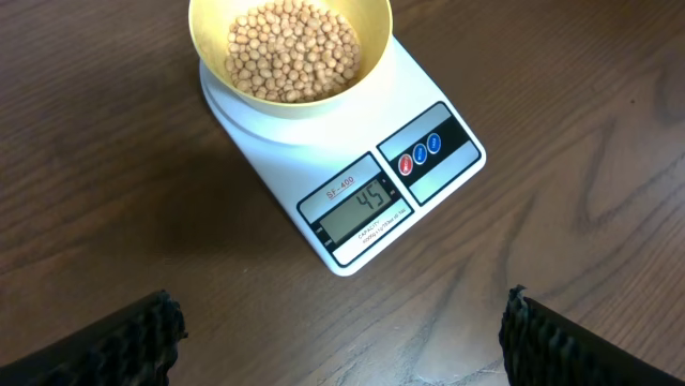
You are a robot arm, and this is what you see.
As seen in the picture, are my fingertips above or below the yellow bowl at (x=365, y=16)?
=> Below
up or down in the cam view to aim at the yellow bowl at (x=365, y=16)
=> Up
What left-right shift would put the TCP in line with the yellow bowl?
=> Right 0.5in
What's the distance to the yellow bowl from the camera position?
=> Roughly 9.0in
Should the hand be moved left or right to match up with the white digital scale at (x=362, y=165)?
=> Right
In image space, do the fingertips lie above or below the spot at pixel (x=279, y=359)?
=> Above
